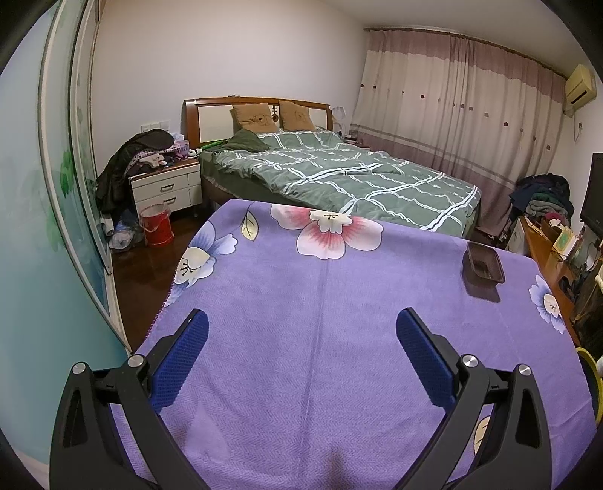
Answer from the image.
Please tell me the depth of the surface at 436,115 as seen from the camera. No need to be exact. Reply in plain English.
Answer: 2.2 m from the camera.
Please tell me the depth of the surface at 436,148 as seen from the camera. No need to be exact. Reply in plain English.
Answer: 2.4 m from the camera.
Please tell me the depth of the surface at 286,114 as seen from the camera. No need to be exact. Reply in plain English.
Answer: 2.2 m from the camera.
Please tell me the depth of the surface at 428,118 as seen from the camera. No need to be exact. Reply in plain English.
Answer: 2.3 m from the camera.
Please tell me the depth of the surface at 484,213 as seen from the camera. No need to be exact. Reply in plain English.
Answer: 2.1 m from the camera.
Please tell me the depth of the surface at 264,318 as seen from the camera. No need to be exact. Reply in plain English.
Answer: 0.2 m from the camera.
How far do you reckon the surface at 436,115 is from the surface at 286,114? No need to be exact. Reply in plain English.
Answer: Roughly 1.9 m.
